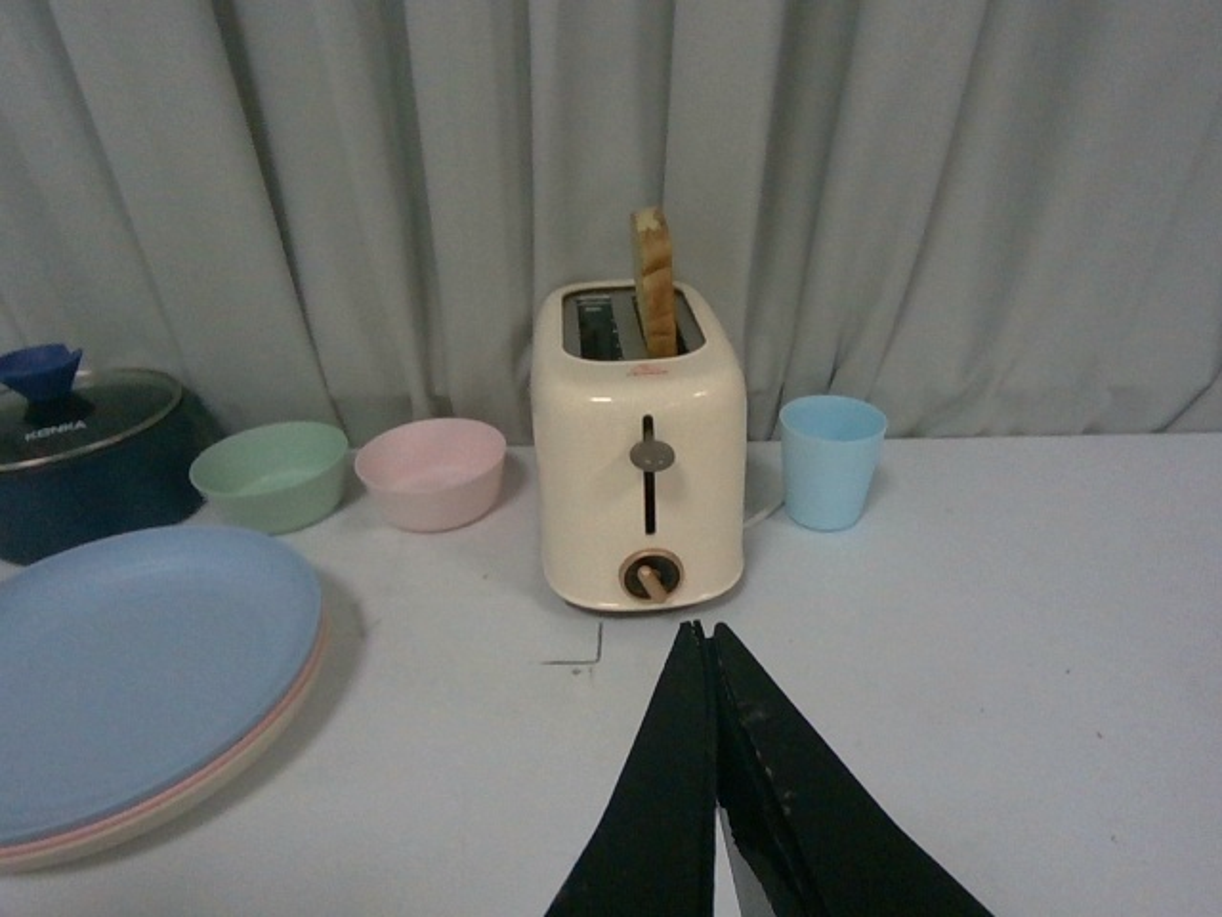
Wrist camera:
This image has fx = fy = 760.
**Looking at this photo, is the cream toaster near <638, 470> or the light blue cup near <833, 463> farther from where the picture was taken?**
the light blue cup

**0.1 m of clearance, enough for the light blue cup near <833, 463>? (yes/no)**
yes

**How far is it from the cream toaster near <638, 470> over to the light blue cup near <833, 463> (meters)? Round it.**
0.18 m

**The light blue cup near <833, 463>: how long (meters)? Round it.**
0.10 m

